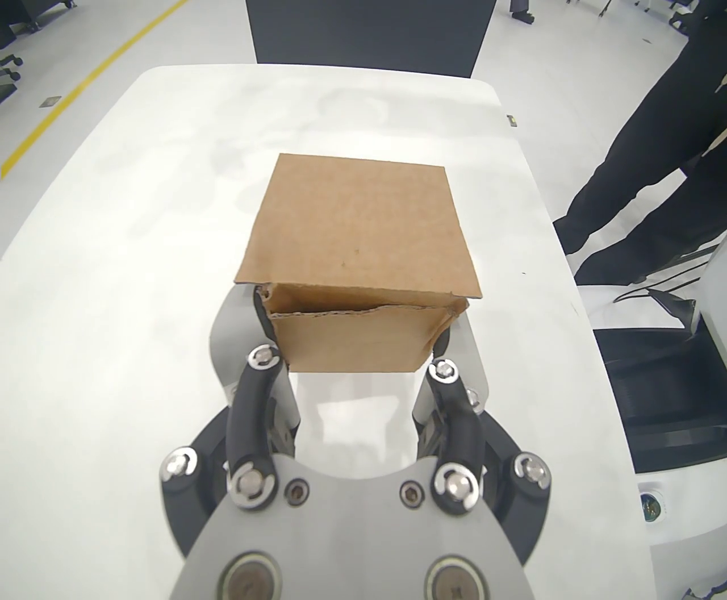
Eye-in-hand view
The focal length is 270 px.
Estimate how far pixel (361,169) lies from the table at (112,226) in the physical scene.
30.3cm

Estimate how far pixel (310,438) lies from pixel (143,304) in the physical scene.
19.2cm

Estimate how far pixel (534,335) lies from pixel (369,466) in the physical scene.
17.7cm

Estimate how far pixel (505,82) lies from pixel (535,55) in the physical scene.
79.8cm

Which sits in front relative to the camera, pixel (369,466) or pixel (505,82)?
Pixel (369,466)

